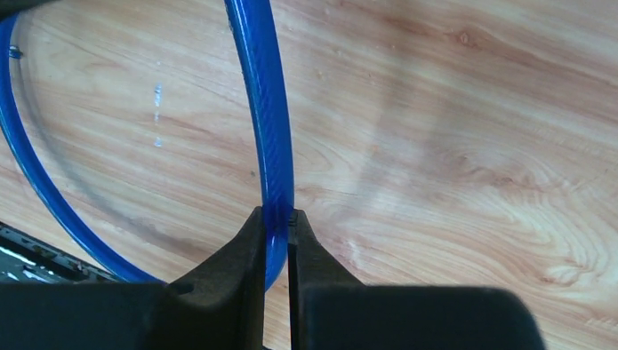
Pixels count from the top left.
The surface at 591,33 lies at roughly 14.8 cm from the camera.
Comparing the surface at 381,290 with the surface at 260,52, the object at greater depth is the surface at 260,52.
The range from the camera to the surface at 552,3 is 14.7 cm.
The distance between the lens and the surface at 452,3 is 15.6 cm.
